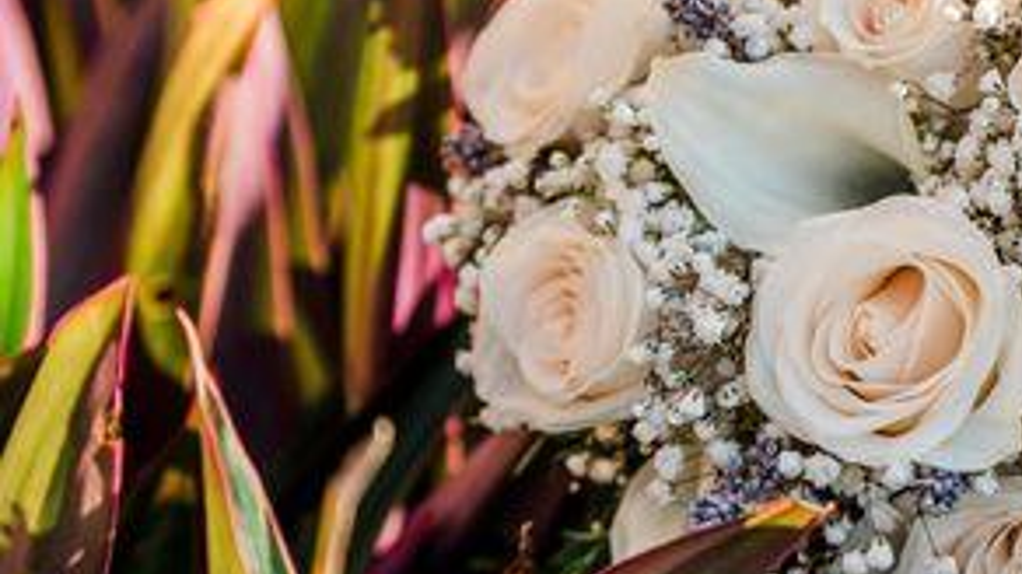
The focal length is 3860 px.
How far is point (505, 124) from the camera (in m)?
0.810
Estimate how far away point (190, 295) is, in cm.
87.3
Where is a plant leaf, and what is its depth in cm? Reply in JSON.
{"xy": [393, 117], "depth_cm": 89.4}
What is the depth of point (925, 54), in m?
0.760
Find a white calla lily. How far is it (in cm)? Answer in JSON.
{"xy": [778, 138], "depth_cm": 77.3}
